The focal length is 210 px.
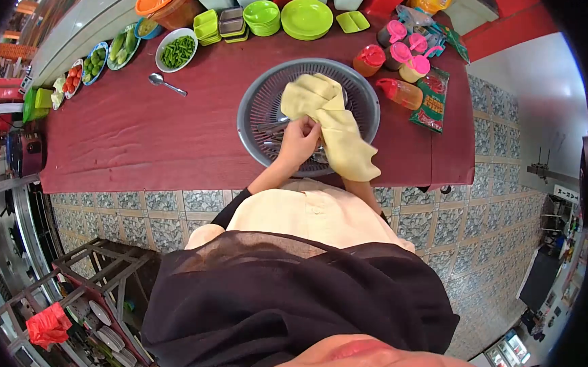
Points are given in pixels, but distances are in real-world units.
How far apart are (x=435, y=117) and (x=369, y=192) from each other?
41.0 centimetres

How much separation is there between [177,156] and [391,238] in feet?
2.039

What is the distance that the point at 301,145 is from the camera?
356 millimetres

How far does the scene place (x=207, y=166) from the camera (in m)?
0.616

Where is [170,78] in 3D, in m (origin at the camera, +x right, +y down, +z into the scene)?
(-0.397, -0.347, 0.528)

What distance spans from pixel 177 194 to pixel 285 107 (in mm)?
1361

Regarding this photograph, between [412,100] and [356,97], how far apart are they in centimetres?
17.8

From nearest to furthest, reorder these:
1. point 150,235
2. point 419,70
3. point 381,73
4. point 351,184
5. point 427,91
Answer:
1. point 351,184
2. point 419,70
3. point 427,91
4. point 381,73
5. point 150,235

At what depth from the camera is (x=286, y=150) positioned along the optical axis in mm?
355

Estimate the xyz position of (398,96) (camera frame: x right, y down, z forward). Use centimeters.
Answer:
(29.7, -24.3, 49.8)

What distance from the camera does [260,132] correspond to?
534 mm

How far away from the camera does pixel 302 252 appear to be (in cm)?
20.2

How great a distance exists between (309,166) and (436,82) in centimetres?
50.7

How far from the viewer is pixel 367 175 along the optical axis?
1.246 ft

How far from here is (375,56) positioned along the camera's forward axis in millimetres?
430

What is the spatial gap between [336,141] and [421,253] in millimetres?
1683

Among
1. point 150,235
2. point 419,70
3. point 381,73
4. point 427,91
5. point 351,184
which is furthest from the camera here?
point 150,235

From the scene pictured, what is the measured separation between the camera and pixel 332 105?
353 mm

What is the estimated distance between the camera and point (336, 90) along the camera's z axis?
340 mm

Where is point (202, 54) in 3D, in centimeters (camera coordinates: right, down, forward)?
(-27.8, -40.8, 51.5)

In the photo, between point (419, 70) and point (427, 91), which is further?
point (427, 91)
